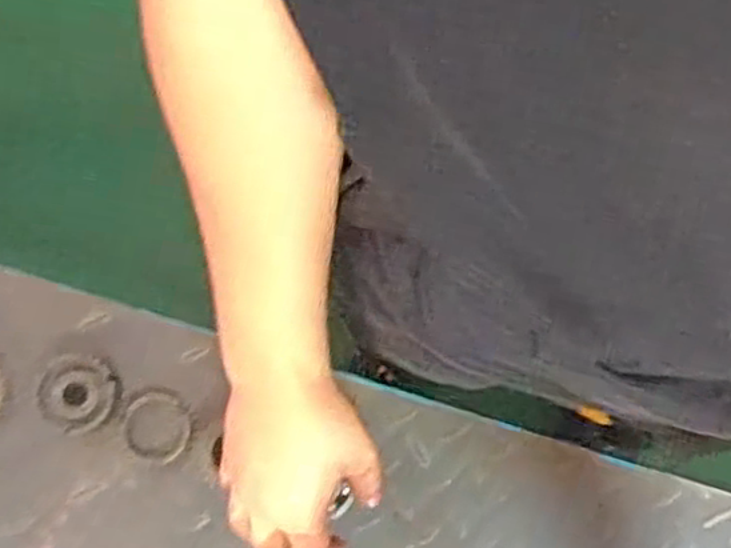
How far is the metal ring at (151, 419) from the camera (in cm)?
63.4
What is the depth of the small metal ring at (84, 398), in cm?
63.1
